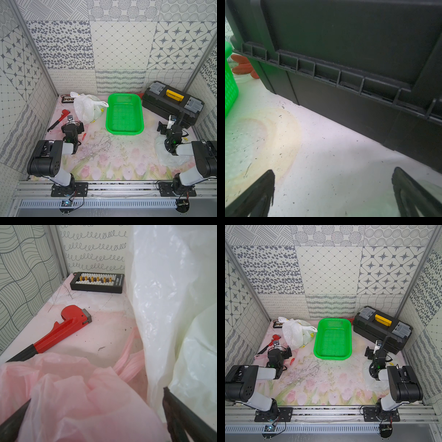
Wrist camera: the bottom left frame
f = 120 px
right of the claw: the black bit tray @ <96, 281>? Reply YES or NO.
NO
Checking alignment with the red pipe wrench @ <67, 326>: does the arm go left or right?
left
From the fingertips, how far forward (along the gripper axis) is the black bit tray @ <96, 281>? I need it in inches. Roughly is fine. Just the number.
11
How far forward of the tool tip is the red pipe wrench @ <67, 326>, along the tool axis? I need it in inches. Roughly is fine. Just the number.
6
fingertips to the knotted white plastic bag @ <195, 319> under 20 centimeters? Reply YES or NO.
YES
